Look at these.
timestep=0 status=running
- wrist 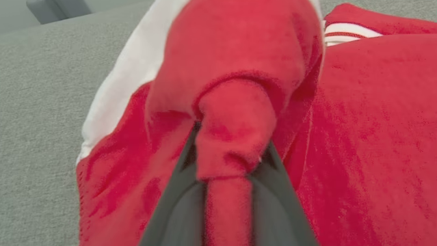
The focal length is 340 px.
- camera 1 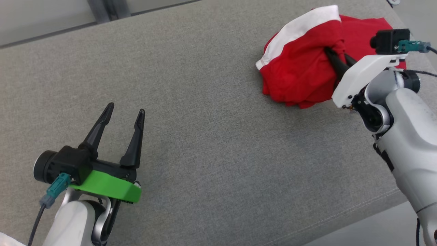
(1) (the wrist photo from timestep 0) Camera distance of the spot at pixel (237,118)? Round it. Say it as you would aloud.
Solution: three inches
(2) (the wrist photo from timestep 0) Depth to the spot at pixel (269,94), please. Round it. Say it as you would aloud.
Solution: three inches
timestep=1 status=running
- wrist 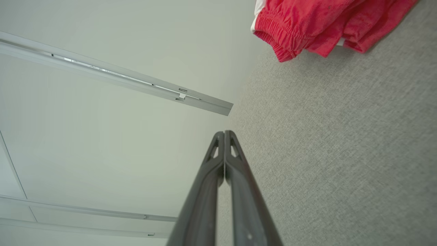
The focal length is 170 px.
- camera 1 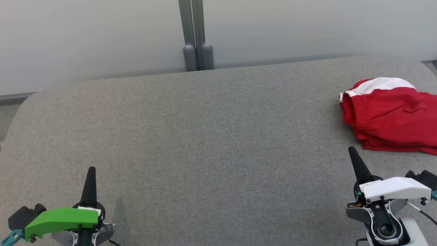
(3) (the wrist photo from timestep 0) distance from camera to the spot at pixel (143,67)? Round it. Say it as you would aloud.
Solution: six inches
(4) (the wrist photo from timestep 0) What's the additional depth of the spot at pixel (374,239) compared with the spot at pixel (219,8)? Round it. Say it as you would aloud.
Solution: three inches
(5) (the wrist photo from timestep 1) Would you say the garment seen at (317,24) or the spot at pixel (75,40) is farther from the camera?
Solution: the spot at pixel (75,40)
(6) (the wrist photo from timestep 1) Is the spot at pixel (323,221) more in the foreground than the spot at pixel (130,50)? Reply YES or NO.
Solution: YES
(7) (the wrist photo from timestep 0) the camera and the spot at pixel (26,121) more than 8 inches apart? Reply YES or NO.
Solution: YES
